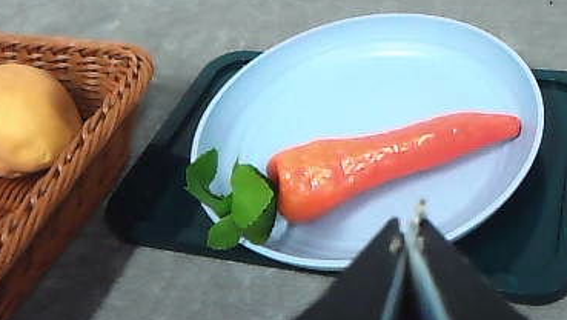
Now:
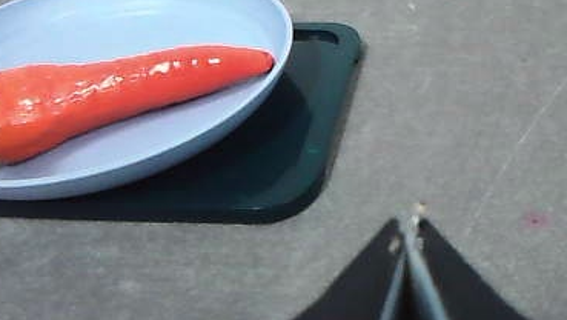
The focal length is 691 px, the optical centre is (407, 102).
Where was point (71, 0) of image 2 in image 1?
[323, 43]
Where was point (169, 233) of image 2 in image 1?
hidden
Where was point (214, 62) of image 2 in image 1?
[472, 130]
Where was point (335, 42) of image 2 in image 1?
out of view
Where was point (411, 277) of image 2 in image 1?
on the gripper
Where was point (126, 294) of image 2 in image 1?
out of view
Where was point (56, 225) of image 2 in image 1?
hidden
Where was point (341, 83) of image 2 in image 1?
out of view
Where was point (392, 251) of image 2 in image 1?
on the gripper
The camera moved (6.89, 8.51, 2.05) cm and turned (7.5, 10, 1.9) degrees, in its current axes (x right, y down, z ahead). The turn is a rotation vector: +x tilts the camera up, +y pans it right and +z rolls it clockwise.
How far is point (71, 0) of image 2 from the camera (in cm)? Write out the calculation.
Match in image 1: (323, 43)
Lens distortion: small
With the camera's turn undone = (323, 43) rotated by (-7.5, -10, -1.9) degrees = (196, 138)
Parallax in y = 138 - 0 = 138 px
Pixels from centre = 138 - 102 = 36 px
Depth = (focal length · move down - pixels from centre · move ahead) / parallax = (691 · 8.51 - 36 · 2.05) / 138 = (5880.41 - 73.8) / 138 = 5806.61 / 138 = 42.1 cm
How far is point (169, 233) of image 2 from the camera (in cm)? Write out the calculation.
Match in image 1: hidden, so can't triangulate
Estimated depth ≈ 30.0 cm
